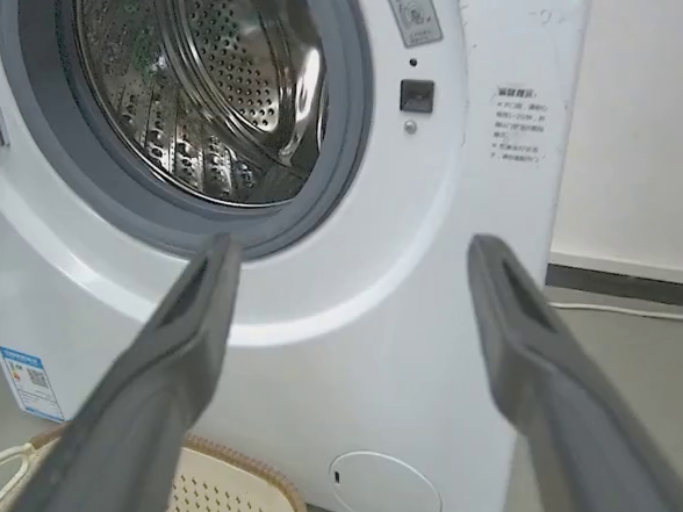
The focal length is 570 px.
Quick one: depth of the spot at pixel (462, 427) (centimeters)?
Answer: 49.0 cm from the camera.
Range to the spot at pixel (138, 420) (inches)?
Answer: About 3.0 in from the camera.
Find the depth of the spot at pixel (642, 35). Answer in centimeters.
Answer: Approximately 75.4 cm.
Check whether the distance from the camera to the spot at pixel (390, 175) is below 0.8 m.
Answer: Yes.
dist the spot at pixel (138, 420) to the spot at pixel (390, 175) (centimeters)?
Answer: It's about 35.3 cm.
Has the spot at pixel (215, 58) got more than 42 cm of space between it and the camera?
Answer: Yes.
